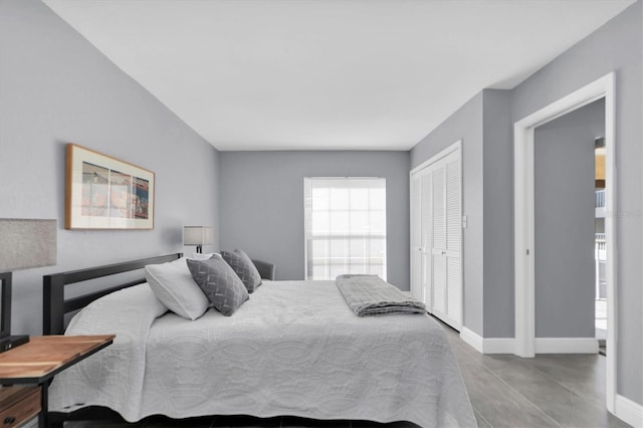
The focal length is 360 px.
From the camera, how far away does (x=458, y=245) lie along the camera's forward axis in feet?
13.7

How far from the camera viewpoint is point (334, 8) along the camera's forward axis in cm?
220

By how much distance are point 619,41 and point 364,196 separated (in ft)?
13.6

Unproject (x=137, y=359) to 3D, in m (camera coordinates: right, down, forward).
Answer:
(-1.03, 0.81, 2.02)

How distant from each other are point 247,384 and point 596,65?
3.11 metres

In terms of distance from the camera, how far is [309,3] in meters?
2.15

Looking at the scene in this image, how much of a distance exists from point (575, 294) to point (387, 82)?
2.72 metres

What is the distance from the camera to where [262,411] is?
6.78 ft

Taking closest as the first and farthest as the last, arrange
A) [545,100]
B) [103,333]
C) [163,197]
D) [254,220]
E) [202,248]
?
[103,333] → [545,100] → [163,197] → [202,248] → [254,220]

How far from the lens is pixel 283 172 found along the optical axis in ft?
20.1

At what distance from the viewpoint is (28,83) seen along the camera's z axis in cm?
202

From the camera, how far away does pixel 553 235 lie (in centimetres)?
352

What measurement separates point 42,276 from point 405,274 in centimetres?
512

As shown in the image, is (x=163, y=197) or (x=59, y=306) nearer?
(x=59, y=306)

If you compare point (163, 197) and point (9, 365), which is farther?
point (163, 197)

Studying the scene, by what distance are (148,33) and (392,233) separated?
4708 millimetres

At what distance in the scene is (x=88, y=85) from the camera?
8.40 feet

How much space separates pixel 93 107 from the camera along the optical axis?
2.62 m

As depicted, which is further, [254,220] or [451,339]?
[254,220]

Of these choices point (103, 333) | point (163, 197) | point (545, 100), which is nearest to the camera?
point (103, 333)

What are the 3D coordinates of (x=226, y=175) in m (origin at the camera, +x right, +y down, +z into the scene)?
(-1.60, -0.65, 6.11)

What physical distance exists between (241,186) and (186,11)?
401cm

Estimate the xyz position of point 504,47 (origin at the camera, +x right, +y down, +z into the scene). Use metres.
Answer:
(1.36, -1.23, 2.69)
